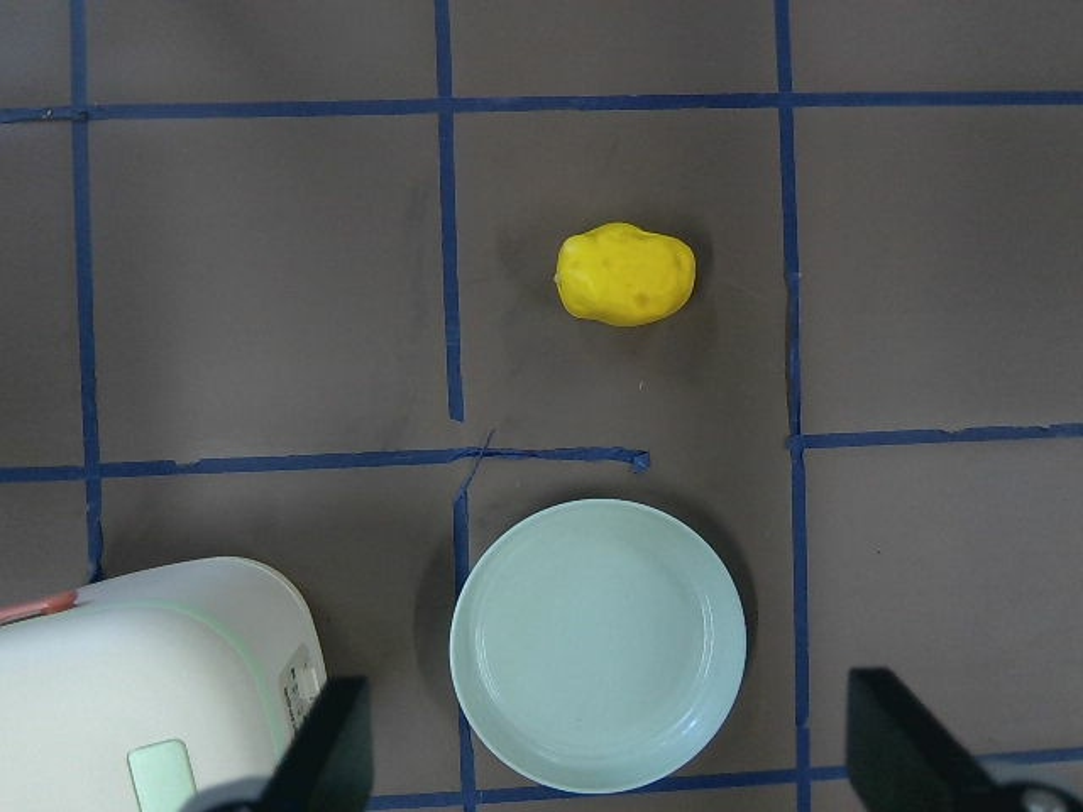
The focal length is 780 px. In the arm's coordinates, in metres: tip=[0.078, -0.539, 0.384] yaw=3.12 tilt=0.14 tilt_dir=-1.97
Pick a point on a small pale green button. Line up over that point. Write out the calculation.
Small pale green button: at (159, 765)
Going straight down, the gripper lands at: (537, 513)
Error right in the picture ≈ -0.178 m
Error up in the picture ≈ -0.094 m
Picture right, in the arm's axes = (cos(yaw), sin(yaw)) = (cos(3.12), sin(3.12)) = (-1.000, 0.022)
Picture up, in the arm's axes = (-sin(yaw), cos(yaw)) = (-0.022, -1.000)
Move = error right × picture right + error up × picture up = -0.178 × (-1.000, 0.022) + (-0.094) × (-0.022, -1.000) = (0.180, 0.090) m
Target = tip + move = (0.078, -0.539) + (0.180, 0.090) = (0.258, -0.449) m
Length of the move = √(0.180² + 0.090²) = 0.201 m
Lined up before moving (within 0.02 m)? 0.201 ≥ 0.02, so no
